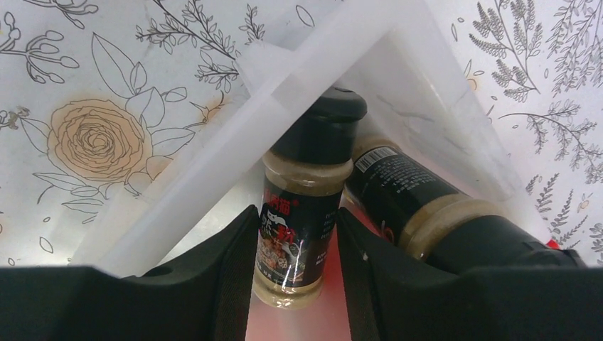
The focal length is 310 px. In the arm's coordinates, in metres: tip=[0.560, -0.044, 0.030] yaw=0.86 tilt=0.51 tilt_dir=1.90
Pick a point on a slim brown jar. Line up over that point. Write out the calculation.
Slim brown jar: at (308, 163)
Going straight down, the gripper lands at: (298, 212)
Gap right in the image ≈ -0.002 m
Gap up in the image ≈ 0.036 m
Image right, in the arm's axes = (cos(yaw), sin(yaw)) = (cos(0.86), sin(0.86)) = (0.652, 0.758)
Image up, in the arm's axes = (-sin(yaw), cos(yaw)) = (-0.758, 0.652)
Move = gap right × image right + gap up × image up = -0.002 × (0.652, 0.758) + 0.036 × (-0.758, 0.652) = (-0.029, 0.022) m
New position = tip + move = (0.560, -0.044) + (-0.029, 0.022) = (0.531, -0.022) m
Length of the move = √((-0.029)² + 0.022²) = 0.036 m
Lined up before the move (within 0.02 m)? 0.036 ≥ 0.02, so no
